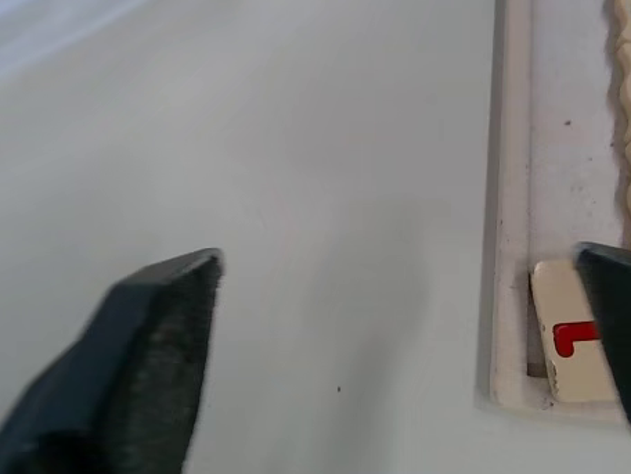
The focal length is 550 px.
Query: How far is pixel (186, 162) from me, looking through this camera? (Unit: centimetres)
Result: 16.6
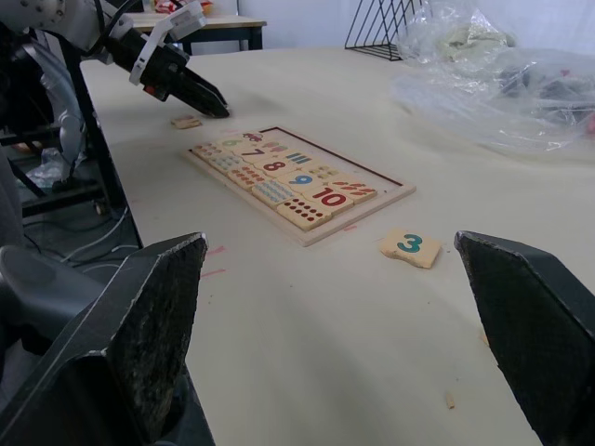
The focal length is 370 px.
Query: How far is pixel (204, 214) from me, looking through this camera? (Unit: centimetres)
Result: 28.0
